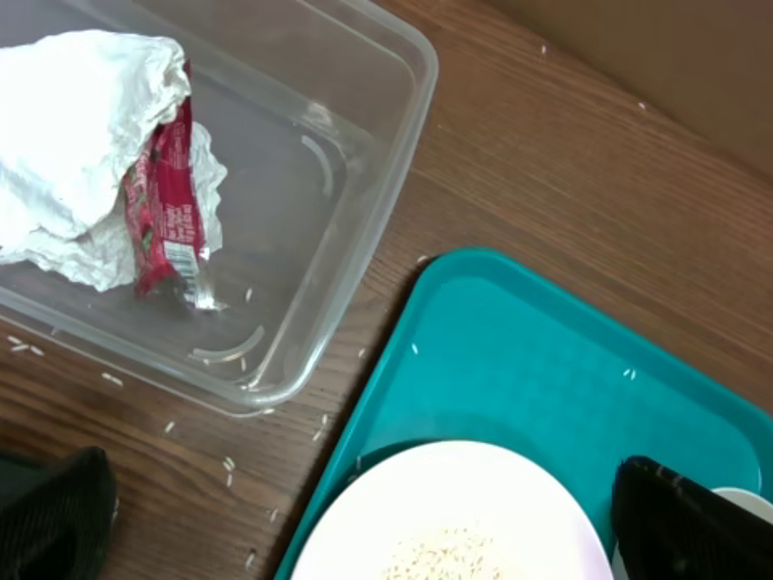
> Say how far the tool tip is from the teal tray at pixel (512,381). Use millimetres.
About 250 mm.
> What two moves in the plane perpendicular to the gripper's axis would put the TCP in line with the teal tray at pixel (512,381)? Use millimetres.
To line the gripper up with the teal tray at pixel (512,381) in its own frame, it should move 92 mm right and 122 mm down.
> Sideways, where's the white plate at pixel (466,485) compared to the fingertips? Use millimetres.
56 mm right, approximately.
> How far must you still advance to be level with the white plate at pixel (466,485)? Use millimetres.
Approx. 142 mm.
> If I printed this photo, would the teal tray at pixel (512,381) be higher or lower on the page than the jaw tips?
The teal tray at pixel (512,381) is higher in the photo.
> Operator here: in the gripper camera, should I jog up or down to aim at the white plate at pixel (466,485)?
Shift down, then it points at the white plate at pixel (466,485).
